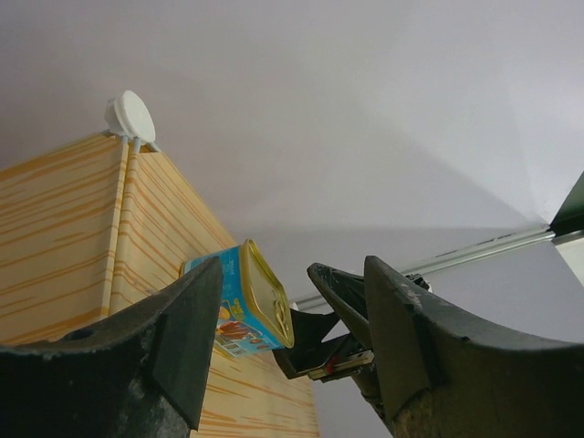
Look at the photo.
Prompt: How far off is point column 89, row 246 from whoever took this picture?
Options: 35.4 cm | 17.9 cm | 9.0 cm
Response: 17.9 cm

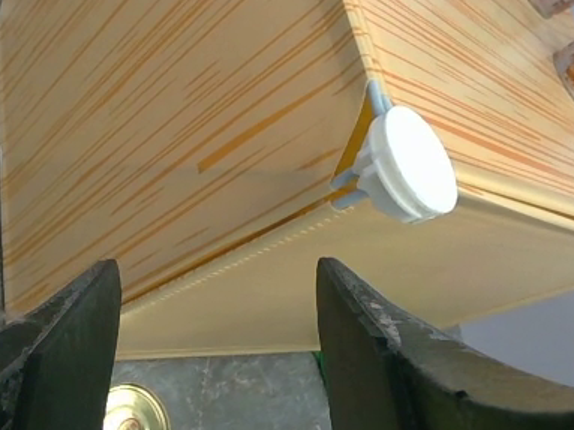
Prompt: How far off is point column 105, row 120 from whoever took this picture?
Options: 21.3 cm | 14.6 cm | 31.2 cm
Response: 31.2 cm

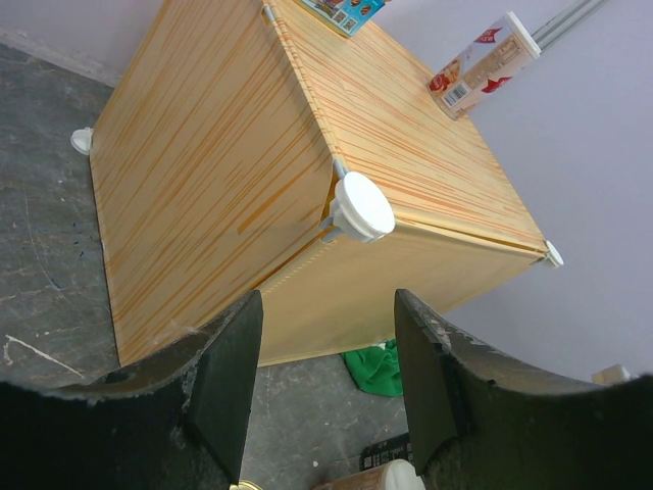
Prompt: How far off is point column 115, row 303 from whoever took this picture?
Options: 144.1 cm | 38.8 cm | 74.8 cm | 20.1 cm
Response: 38.8 cm

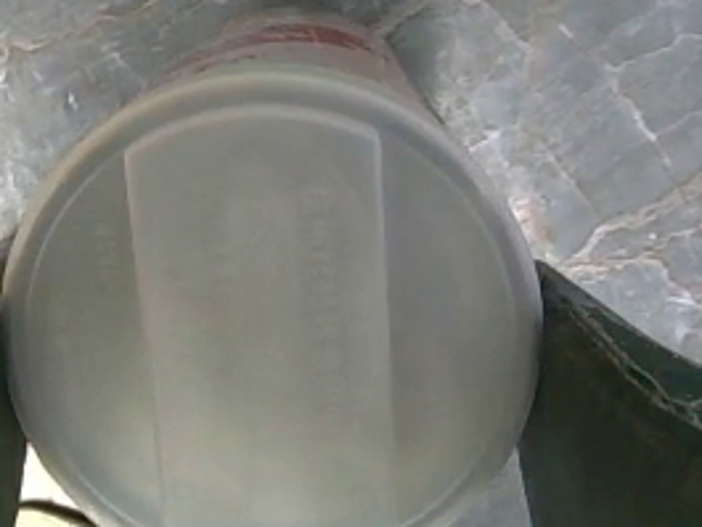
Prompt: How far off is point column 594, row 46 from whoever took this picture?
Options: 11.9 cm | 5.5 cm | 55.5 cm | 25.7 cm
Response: 25.7 cm

